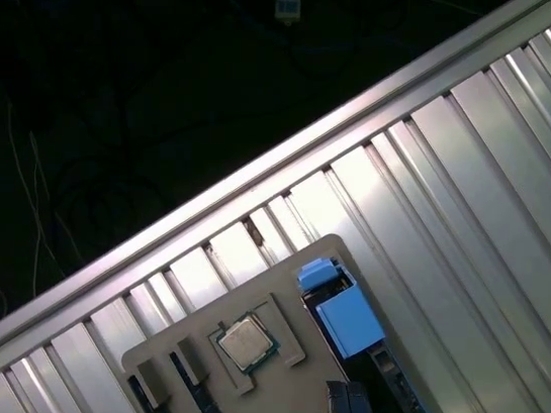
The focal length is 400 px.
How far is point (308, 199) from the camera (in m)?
0.33
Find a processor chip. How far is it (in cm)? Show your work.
Pixel: (246, 341)
Endpoints: (233, 326), (262, 360)
Span in pixels = sqrt((262 - 233)^2 + (360 - 326)^2) = 45 px
True span ≈ 3.5 cm
Depth = focal length * true span / span in pixels = 400 * 3.5 / 45 = 31.1 cm
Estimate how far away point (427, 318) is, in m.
0.33
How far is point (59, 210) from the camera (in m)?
1.17
